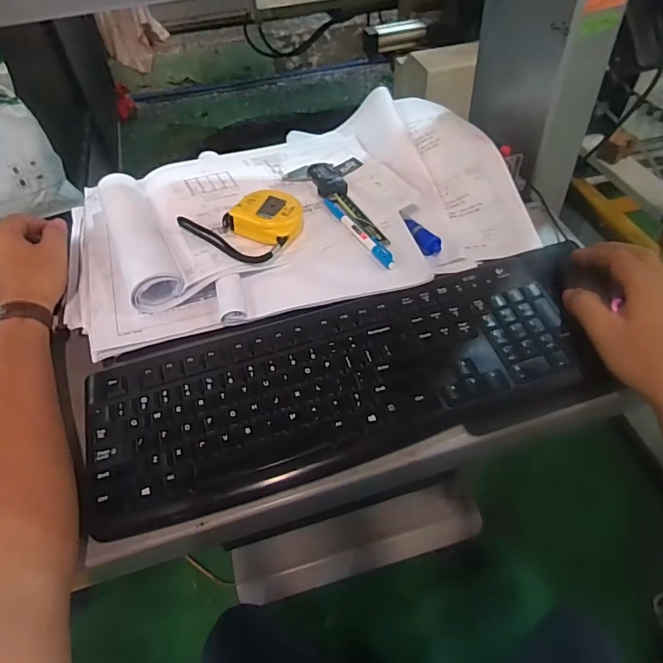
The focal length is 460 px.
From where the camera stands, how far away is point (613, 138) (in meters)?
1.217

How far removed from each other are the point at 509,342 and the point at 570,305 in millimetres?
65

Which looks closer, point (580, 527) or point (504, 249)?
point (504, 249)

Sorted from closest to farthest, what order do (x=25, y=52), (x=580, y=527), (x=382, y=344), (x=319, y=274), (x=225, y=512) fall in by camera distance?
1. (x=225, y=512)
2. (x=382, y=344)
3. (x=319, y=274)
4. (x=580, y=527)
5. (x=25, y=52)

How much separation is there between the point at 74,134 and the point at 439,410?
211.2 cm

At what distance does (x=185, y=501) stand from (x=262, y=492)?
0.197 feet

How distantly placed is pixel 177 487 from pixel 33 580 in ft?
0.338

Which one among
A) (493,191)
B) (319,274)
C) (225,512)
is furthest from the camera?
(493,191)

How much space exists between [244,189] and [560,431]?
1.031m

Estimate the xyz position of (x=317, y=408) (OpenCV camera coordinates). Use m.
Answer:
(-0.011, 0.065, 0.390)

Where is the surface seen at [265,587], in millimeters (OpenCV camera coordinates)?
(-169, 656, 1184)

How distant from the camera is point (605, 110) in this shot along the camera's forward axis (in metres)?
1.837

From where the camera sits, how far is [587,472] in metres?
1.130

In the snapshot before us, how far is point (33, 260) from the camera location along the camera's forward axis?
46.6cm

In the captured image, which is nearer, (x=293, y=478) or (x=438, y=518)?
(x=293, y=478)

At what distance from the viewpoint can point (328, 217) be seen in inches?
20.82

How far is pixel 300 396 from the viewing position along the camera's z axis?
396 millimetres

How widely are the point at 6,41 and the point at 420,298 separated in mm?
1801

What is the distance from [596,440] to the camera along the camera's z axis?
1.112 meters

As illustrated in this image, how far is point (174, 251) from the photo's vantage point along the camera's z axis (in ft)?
1.571

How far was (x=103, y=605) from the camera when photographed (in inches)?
50.16

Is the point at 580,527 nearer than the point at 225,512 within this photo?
No

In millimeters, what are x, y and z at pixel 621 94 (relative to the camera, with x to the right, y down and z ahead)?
(1150, -939, 1829)
